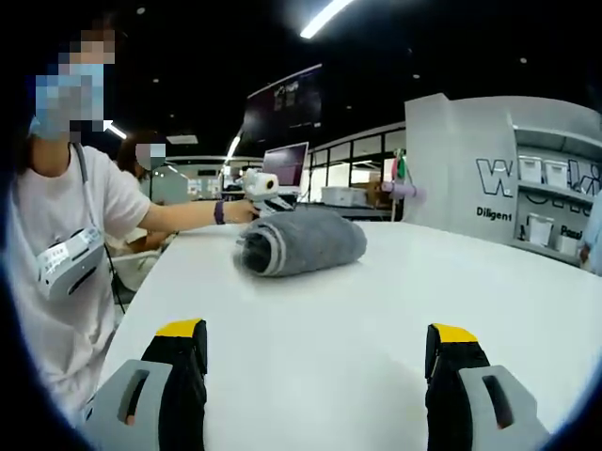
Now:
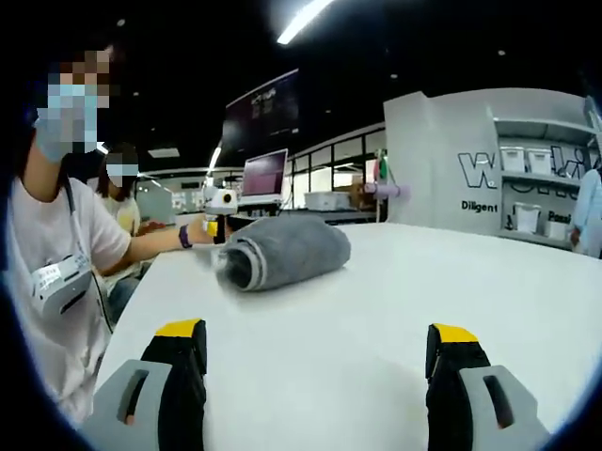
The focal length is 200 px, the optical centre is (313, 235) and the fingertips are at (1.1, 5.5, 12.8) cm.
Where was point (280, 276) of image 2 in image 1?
[297, 261]
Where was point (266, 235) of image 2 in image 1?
[287, 222]
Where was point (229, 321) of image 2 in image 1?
[243, 307]
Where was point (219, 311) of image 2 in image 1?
[234, 296]
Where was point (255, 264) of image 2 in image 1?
[275, 248]
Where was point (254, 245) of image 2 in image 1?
[275, 230]
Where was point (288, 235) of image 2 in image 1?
[307, 224]
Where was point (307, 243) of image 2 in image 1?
[326, 233]
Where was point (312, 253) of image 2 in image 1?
[331, 243]
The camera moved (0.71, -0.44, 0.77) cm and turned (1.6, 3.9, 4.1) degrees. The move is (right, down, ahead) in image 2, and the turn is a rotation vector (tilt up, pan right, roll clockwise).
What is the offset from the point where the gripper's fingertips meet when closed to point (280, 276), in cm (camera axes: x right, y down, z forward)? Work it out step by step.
Match in image 1: (297, 261)
Lens distortion: small
Corrected for the turn = (297, 261) rotated by (-1.6, -3.9, -4.1) degrees = (285, 268)
Disparity in y = 268 - 276 = -8 px, too small to triangulate
Estimated depth ~ 24.8 cm
Right of the camera ~ -4.3 cm
Down from the camera ~ 5.2 cm
Offset = (right, down, depth) - fingertips = (-4.3, 5.2, 24.8) - (1.1, 5.5, 12.8) = (-5.4, -0.3, 12.0) cm
Would closing now pinch that exact spot? no
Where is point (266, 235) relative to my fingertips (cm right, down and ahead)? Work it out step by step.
Match in image 1: (287, 222)
Lens distortion: small
Corrected for the turn = (287, 222) rotated by (-1.6, -3.9, -4.1) degrees = (272, 230)
Disparity in x = 272 - 266 = 6 px, too small to triangulate
Estimated depth ~ 25.3 cm
Right of the camera ~ -6.1 cm
Down from the camera ~ 0.0 cm
Offset = (right, down, depth) - fingertips = (-6.1, 0.0, 25.3) - (1.1, 5.5, 12.8) = (-7.2, -5.5, 12.5) cm
Would closing now pinch that exact spot? no
